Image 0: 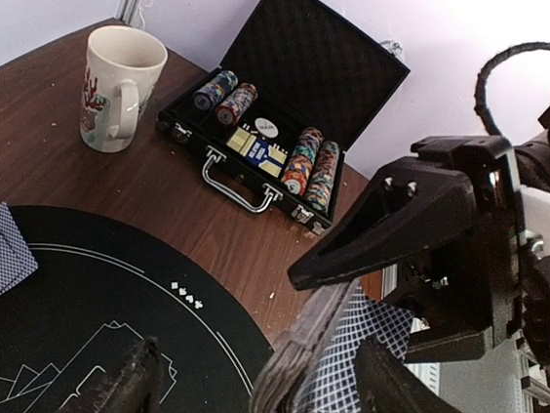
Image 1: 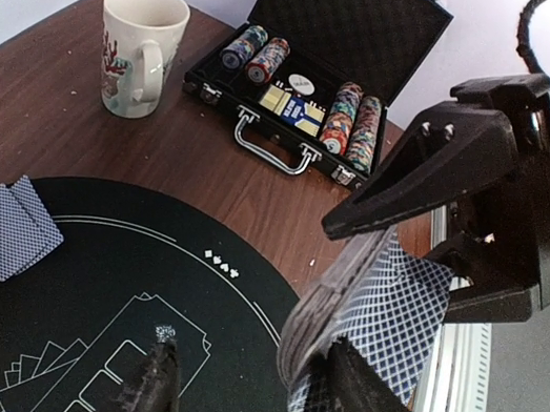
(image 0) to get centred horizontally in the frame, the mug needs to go right.
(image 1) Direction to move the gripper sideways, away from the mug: right.
